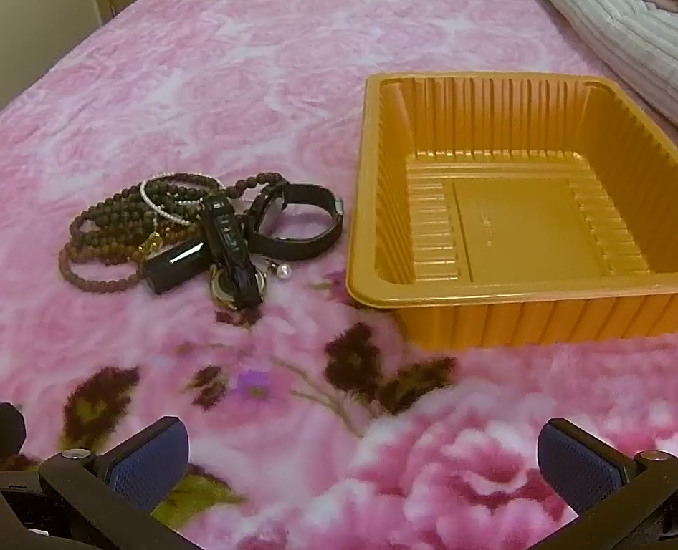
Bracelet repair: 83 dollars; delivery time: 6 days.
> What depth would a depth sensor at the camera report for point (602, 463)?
Approx. 0.093 metres.
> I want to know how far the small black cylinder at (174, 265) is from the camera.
Approx. 0.328 metres.
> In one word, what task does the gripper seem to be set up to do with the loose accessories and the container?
Sorting
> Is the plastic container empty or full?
The plastic container is empty.
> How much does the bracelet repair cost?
83 dollars
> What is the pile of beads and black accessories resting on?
It is resting on a pink floral blanket.
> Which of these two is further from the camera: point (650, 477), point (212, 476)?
Point (212, 476).
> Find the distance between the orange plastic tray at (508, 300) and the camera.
Approx. 0.214 metres.
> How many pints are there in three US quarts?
There are six pints in three US quarts.
